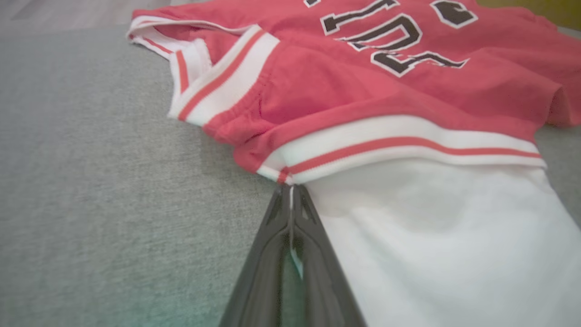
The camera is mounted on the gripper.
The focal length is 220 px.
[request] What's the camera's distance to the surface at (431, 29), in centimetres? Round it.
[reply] 15cm
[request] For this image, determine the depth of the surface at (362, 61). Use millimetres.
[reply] 137mm
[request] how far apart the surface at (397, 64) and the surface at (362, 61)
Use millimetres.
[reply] 22mm
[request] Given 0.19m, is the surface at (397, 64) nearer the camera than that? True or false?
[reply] true
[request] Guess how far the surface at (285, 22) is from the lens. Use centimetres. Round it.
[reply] 16cm
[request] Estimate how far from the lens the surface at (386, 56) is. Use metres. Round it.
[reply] 0.14m
